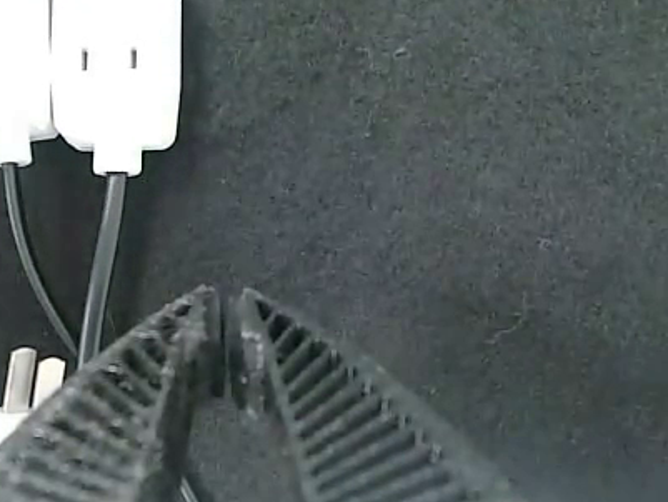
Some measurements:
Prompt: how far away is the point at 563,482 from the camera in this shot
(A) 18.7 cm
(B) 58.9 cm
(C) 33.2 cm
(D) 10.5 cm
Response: (A)

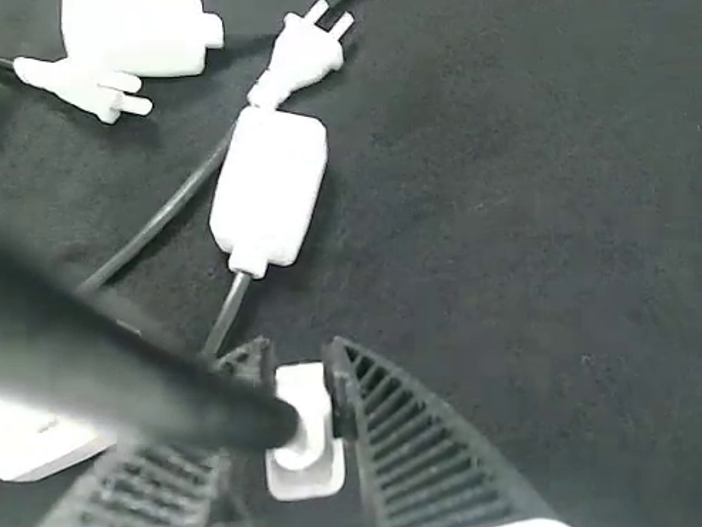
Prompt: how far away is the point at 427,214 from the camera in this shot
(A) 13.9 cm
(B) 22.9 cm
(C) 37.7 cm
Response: (B)

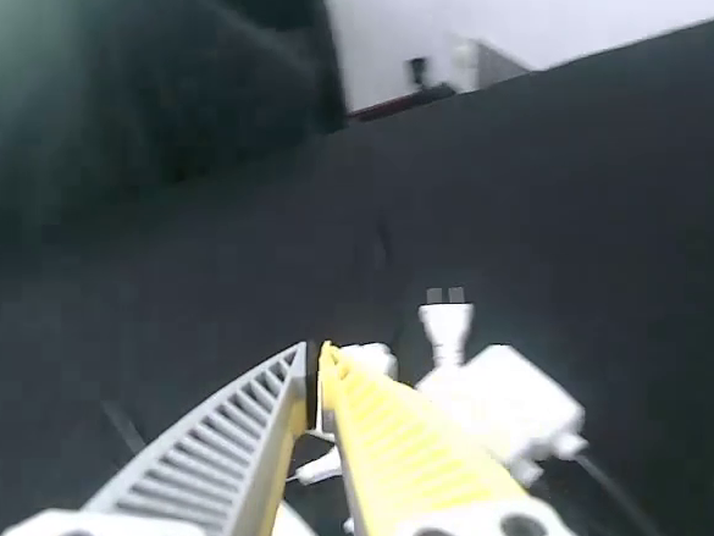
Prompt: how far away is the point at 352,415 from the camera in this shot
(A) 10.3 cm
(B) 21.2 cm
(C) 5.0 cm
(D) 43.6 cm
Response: (A)

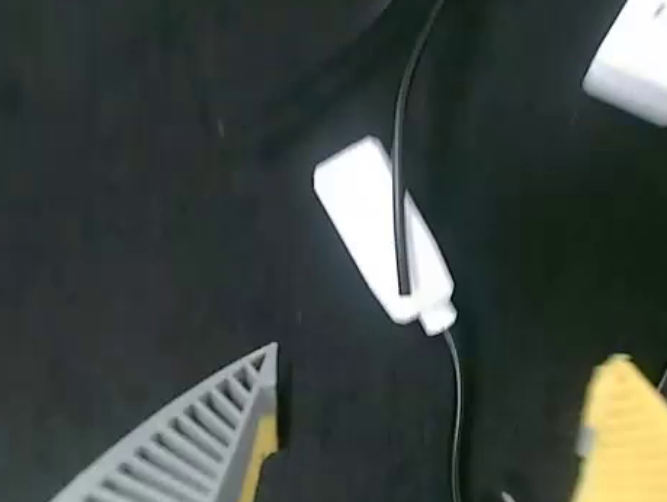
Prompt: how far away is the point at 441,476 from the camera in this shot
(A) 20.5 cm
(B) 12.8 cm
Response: (A)

